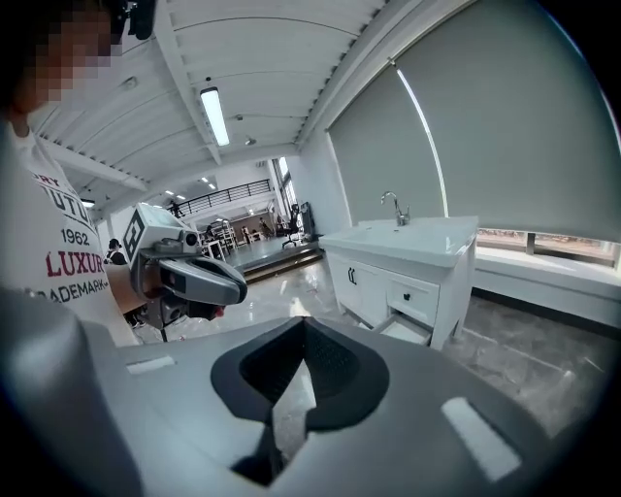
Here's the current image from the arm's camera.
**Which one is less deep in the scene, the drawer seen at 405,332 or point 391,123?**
The drawer seen at 405,332

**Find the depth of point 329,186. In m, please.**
2.952 meters

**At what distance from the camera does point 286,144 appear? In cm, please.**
337.9 centimeters

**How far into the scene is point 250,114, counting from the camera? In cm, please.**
190.5 centimeters

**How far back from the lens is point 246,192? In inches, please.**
166.0 inches

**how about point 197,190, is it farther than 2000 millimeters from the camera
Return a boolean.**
True

